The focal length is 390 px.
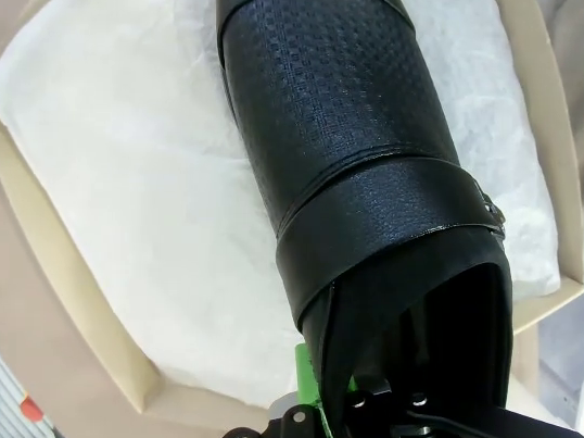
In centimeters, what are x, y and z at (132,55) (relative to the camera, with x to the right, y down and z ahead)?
(-8.9, -9.3, 19.6)

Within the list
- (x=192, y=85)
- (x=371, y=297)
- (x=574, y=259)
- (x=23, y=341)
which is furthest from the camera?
(x=23, y=341)

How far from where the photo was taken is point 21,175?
10.81 inches

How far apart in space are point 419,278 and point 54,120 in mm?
259

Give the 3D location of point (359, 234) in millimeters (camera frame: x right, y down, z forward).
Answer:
(17, 4, 96)

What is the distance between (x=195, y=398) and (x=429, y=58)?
0.382 meters

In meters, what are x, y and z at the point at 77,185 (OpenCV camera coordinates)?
(-0.161, -0.028, 0.265)

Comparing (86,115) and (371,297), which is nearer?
(371,297)

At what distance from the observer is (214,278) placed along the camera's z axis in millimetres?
270

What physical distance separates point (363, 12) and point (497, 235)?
0.083m

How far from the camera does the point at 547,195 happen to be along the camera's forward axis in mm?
244

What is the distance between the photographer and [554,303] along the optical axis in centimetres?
24.7

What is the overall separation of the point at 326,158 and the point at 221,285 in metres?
0.184

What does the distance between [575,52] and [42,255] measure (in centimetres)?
53.5

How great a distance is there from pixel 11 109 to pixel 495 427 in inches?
13.05

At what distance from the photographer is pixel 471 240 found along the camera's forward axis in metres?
0.094

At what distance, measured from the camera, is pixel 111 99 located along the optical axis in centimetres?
21.6

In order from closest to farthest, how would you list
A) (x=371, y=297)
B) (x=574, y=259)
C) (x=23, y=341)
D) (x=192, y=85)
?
(x=371, y=297) → (x=192, y=85) → (x=574, y=259) → (x=23, y=341)

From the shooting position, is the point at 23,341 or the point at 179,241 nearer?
the point at 179,241

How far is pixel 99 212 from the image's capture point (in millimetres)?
272

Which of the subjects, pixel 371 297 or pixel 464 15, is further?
pixel 464 15

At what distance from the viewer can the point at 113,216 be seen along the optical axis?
27.0cm

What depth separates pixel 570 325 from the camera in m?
1.434
